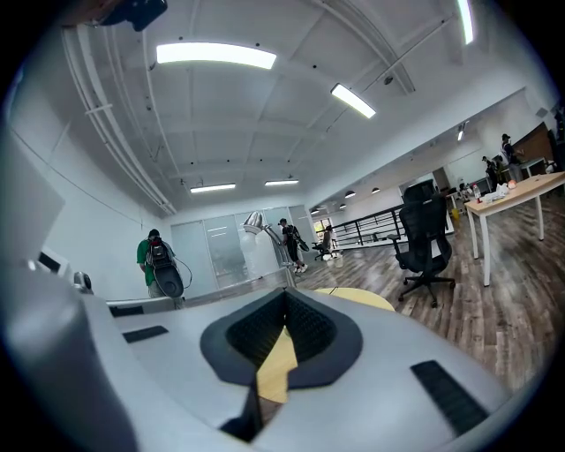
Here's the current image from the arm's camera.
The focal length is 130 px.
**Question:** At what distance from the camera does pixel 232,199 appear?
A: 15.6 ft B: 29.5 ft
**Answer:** A

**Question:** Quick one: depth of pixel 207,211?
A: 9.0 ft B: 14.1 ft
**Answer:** B

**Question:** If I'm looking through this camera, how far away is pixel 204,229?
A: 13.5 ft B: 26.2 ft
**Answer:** A

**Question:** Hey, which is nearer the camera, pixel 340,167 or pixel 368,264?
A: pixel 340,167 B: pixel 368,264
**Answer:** B

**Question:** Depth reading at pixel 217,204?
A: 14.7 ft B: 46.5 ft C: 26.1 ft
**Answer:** A

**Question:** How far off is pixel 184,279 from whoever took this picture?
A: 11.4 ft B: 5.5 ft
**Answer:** A

